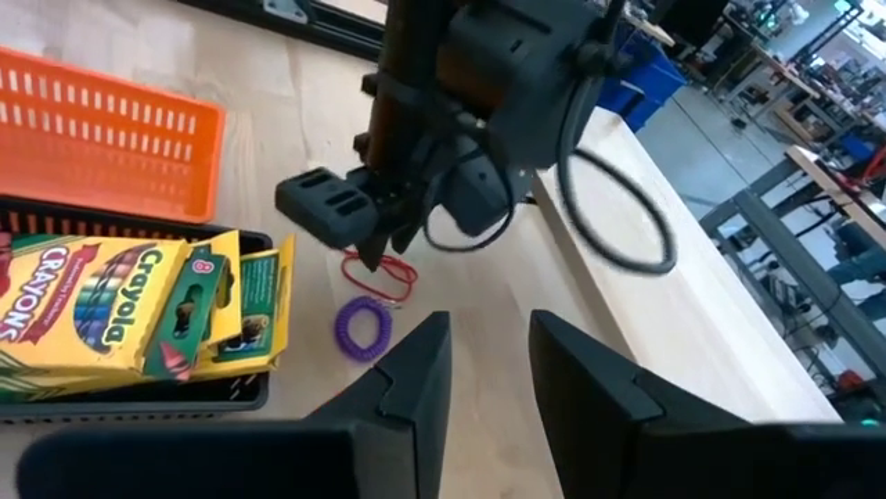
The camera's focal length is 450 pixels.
1. For the orange tray @ (112, 143), the stationary target, which direction must the purple coil be moved horizontally in the image?
left
2. Gripper stays still; the adjoining black tray @ (152, 401) moves. Left or right in the image to align?
right
3. In the image, is the orange tray @ (112, 143) down or up with respect to the purple coil?
up
